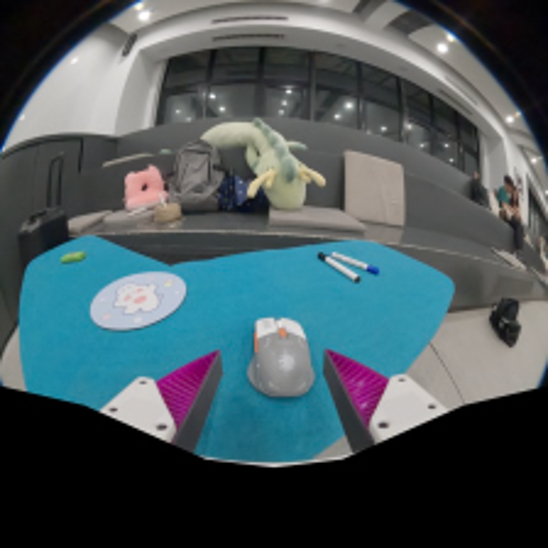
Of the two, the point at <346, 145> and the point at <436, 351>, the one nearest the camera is the point at <436, 351>.
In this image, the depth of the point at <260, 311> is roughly 13.2 in.
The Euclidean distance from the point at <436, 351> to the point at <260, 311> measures 38.9 in.
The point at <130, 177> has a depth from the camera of 40.8 in.
